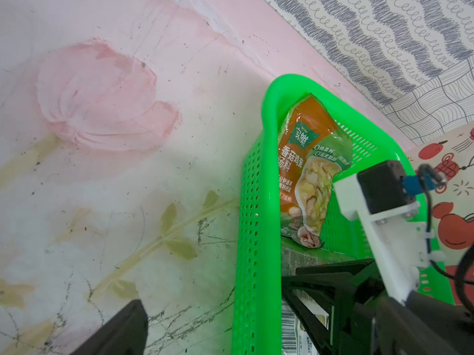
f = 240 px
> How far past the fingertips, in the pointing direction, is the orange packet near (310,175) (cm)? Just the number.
19.9
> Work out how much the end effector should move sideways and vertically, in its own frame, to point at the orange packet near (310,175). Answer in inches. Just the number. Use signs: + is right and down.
(2.3, 1.7)
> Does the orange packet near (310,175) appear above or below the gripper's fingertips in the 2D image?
above
